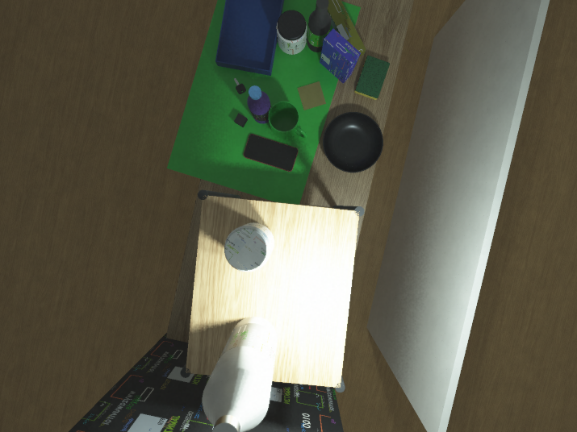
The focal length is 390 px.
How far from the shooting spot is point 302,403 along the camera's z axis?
983 millimetres

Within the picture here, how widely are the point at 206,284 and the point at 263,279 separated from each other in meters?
0.11

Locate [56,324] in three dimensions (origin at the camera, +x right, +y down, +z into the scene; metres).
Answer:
(-1.099, 0.516, 1.902)

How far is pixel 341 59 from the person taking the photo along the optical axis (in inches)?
40.30

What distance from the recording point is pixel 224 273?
74.8cm

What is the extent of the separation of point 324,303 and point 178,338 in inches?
25.32

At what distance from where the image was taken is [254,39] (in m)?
1.17

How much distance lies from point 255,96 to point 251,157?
256 millimetres

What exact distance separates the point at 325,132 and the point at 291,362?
0.66 m

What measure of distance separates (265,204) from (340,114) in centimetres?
55.6

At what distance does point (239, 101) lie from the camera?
1178 mm

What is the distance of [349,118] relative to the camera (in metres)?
1.15

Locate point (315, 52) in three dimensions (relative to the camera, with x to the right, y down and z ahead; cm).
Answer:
(8.1, -48.8, 116.9)

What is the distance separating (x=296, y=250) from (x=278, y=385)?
497 mm

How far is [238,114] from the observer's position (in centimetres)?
115.2

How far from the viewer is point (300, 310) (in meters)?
0.75

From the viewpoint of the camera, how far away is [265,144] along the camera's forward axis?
117.2cm

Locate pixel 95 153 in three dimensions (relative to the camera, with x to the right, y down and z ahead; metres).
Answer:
(-0.904, -0.294, 1.873)

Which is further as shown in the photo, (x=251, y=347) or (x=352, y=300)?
(x=352, y=300)
